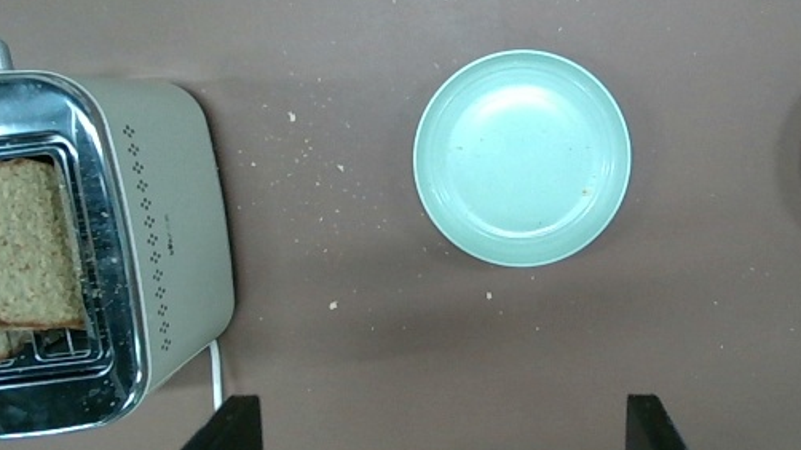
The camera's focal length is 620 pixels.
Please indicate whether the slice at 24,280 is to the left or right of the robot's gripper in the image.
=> left
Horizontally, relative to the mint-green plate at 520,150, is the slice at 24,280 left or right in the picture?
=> left
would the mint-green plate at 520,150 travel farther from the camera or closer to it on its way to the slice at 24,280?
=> closer
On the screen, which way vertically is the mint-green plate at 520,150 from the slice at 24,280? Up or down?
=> up
